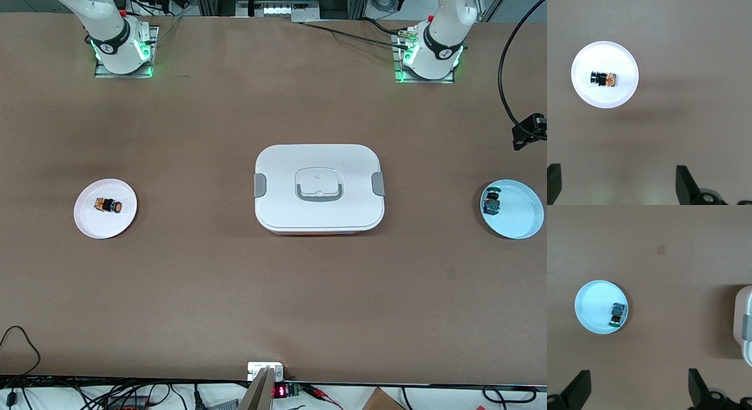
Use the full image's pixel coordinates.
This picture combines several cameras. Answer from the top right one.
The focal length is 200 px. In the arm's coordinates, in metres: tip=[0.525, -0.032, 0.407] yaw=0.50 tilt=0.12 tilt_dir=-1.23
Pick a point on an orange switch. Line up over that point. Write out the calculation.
Orange switch: pixel (603, 78)
Where the gripper would land: (630, 86)
Offset right in the image ~ -0.072 m
Offset up in the image ~ 0.026 m
Image right, in the arm's axes = (cos(yaw), sin(yaw)) = (cos(0.50), sin(0.50)) = (0.878, 0.479)
Image up, in the arm's axes = (-sin(yaw), cos(yaw)) = (-0.479, 0.878)
Move = offset right * image right + offset up * image up = -0.072 * (0.878, 0.479) + 0.026 * (-0.479, 0.878) = (-0.076, -0.012) m
New position = tip + move = (0.525, -0.032) + (-0.076, -0.012) = (0.449, -0.044) m
Length of the move = sqrt((-0.076)**2 + (-0.012)**2) = 0.077 m
Lined up already (within 0.02 m)? 0.077 >= 0.02, so no
